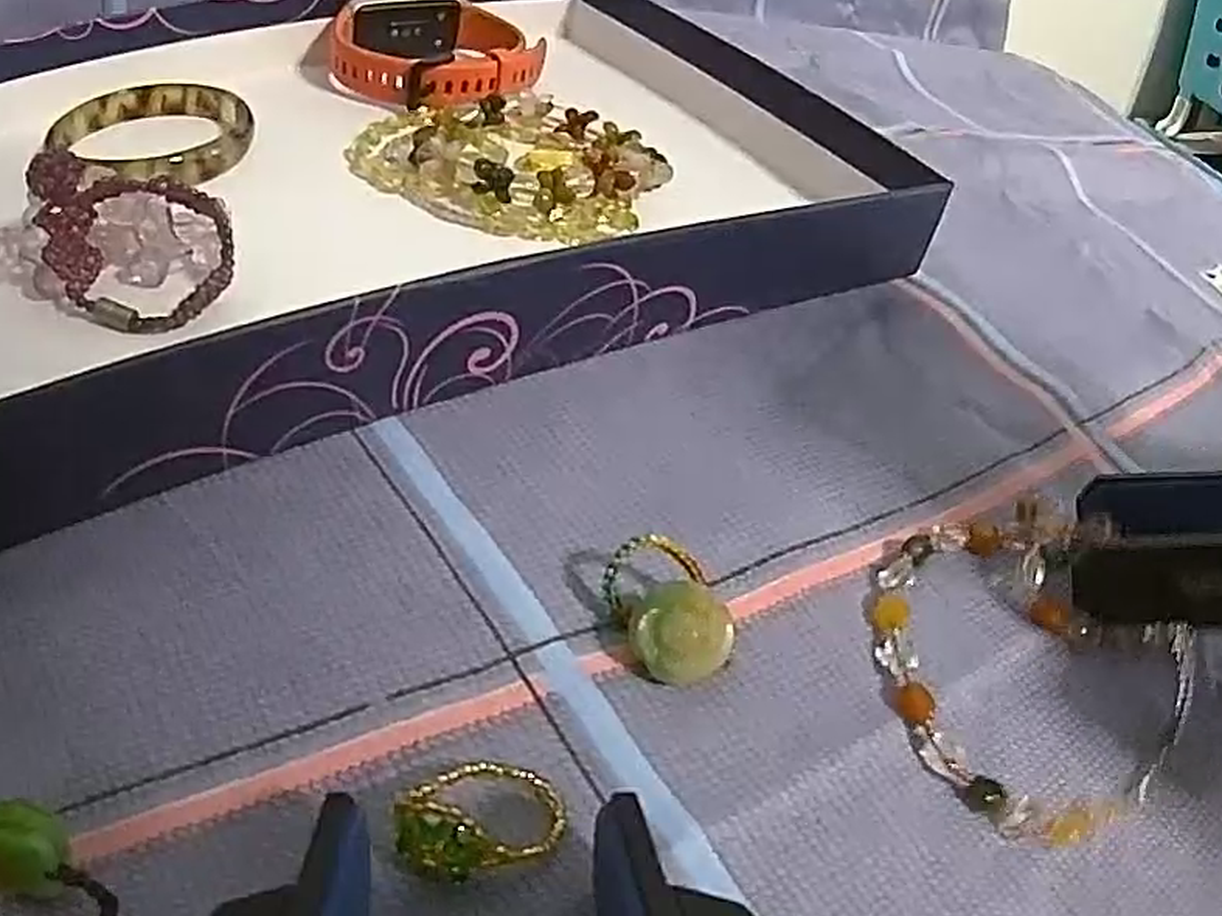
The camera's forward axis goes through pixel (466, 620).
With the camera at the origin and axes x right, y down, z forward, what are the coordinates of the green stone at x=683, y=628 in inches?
[1.3, 0.3, 5.9]
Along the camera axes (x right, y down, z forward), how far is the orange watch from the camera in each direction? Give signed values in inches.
[-0.1, -6.3, 10.5]
